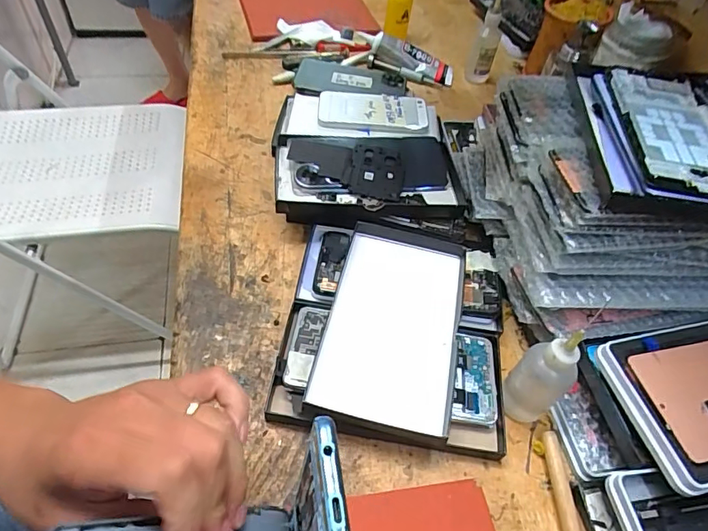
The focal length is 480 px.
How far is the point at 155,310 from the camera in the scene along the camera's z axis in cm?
120.5

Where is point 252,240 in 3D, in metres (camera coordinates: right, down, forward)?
(-0.095, -0.023, 0.453)

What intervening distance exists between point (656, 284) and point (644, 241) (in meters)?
0.054

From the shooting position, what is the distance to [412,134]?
52.0 cm

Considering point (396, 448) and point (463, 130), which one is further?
point (463, 130)

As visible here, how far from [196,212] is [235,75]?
0.794ft

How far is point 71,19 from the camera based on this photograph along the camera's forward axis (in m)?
1.588

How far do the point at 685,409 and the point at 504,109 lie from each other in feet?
0.872

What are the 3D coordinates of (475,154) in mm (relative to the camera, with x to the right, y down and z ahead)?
(117, -107, 466)

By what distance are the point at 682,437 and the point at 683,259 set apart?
0.128 meters

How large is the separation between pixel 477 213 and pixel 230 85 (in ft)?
1.175

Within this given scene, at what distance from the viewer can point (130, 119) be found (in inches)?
37.83

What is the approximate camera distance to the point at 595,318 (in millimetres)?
367

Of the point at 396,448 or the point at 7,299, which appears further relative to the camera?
the point at 7,299

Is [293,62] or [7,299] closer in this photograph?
[293,62]

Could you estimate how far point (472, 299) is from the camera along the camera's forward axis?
16.25 inches

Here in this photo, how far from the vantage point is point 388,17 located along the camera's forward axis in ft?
2.161

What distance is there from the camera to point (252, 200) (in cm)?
48.6

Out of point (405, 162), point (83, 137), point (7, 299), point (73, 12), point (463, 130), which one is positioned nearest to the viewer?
point (405, 162)

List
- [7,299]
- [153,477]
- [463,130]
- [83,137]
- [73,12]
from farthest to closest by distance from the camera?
[73,12] → [7,299] → [83,137] → [463,130] → [153,477]

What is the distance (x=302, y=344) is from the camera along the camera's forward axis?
37.3 centimetres

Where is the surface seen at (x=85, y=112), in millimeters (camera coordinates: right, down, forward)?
(-531, -302, 956)

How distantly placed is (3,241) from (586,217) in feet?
2.655
